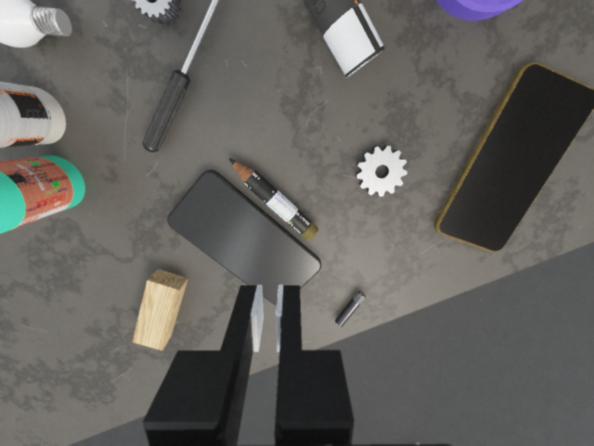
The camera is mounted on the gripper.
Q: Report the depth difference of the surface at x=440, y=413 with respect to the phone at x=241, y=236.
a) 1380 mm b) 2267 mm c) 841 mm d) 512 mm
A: a) 1380 mm
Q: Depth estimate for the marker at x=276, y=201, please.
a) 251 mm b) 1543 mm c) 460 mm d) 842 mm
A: a) 251 mm
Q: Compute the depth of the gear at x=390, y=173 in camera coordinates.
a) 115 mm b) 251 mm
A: b) 251 mm
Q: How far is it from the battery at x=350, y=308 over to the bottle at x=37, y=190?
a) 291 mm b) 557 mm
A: a) 291 mm
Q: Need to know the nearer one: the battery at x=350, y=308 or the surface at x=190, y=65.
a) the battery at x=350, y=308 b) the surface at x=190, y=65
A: b) the surface at x=190, y=65
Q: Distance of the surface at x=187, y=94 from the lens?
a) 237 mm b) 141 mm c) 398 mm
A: a) 237 mm
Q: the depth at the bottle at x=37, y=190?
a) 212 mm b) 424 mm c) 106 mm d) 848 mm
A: a) 212 mm
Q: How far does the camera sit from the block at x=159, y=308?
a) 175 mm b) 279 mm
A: b) 279 mm
